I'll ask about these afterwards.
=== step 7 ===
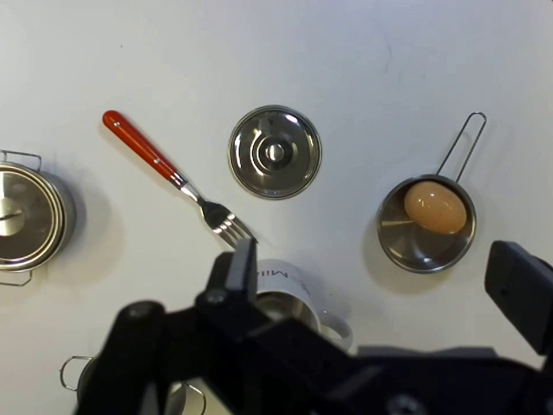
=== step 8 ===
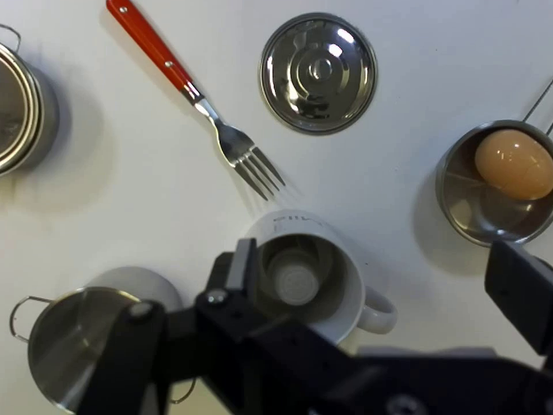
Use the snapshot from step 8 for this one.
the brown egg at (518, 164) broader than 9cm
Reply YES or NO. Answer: NO
